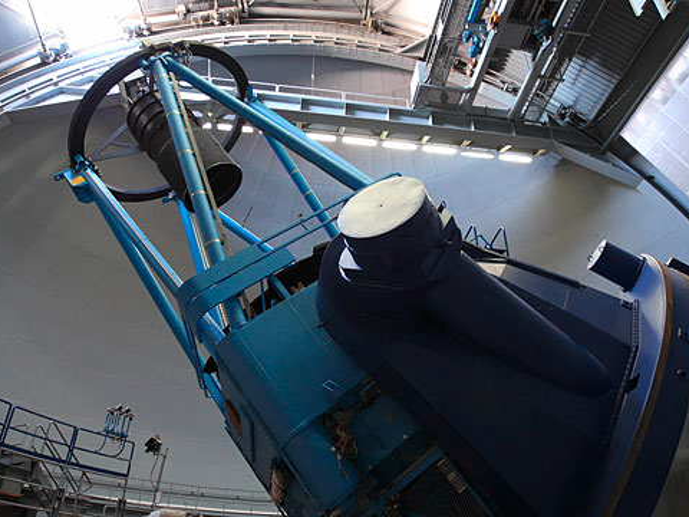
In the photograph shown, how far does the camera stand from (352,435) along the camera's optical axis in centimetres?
436

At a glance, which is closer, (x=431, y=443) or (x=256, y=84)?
(x=431, y=443)

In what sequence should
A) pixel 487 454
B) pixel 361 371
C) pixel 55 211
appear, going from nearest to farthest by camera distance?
pixel 487 454 → pixel 361 371 → pixel 55 211

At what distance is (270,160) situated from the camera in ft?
55.5

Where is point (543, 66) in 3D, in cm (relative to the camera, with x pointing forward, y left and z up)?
(1306, -488, 470)

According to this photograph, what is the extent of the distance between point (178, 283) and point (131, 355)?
30.7 ft

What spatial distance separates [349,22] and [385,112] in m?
6.70

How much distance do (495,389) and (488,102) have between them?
14.2 m

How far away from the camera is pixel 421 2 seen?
60.0 feet

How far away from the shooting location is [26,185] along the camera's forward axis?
13763mm

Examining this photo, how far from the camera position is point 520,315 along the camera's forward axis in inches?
167

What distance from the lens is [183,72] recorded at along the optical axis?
8.40 metres

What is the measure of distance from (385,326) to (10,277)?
12.5m

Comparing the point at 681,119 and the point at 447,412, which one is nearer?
the point at 447,412

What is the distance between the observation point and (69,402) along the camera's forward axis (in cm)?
1341

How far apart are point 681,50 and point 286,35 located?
11.3 meters

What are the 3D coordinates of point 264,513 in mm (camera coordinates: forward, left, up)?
(14031, 2064, -6624)

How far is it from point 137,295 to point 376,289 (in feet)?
41.0

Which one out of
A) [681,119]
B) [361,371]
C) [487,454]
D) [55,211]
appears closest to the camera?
[487,454]

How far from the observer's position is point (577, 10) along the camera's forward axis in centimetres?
1192

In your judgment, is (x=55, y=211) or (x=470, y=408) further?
(x=55, y=211)

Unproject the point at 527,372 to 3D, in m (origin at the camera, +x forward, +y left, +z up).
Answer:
(4.27, -1.47, -0.91)

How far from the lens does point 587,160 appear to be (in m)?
14.2
